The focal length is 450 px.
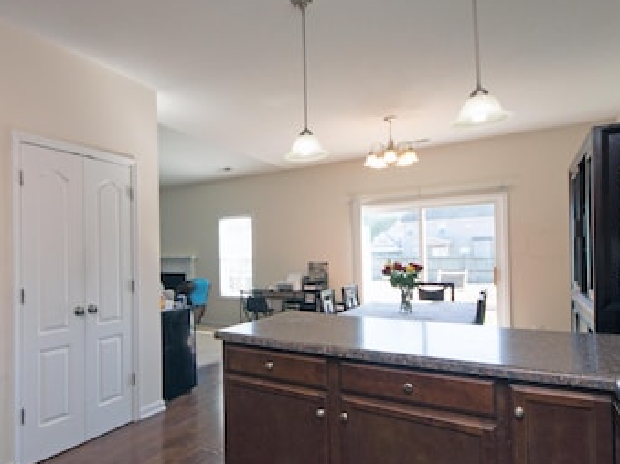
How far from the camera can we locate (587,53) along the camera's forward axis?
3733mm

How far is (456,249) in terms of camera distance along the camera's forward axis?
6.44m

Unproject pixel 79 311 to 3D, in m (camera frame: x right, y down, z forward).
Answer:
(-1.59, 0.55, 2.84)

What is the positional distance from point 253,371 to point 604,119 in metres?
5.11

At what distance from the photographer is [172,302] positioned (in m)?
4.37

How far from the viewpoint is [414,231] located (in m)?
6.66

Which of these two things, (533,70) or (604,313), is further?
(533,70)

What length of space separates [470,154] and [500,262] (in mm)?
1395

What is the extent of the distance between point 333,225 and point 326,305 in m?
2.37

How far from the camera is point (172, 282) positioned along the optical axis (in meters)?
7.94

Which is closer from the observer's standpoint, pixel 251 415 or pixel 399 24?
pixel 251 415

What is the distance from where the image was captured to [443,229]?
21.4ft

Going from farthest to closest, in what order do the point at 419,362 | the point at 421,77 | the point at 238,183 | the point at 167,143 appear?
the point at 238,183 → the point at 167,143 → the point at 421,77 → the point at 419,362

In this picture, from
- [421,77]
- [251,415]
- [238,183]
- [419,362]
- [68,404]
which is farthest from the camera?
[238,183]

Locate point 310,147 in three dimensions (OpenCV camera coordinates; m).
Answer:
(-0.04, -0.53, 2.86)

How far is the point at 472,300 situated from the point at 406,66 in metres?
3.66

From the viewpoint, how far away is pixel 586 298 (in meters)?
3.77

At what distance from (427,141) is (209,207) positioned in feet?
13.2

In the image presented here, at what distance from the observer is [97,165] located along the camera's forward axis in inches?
119

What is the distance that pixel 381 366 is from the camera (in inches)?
77.1

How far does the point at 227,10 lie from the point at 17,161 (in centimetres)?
155

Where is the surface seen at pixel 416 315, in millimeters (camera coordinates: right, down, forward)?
(881, 750, 4379)

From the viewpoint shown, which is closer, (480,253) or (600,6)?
(600,6)
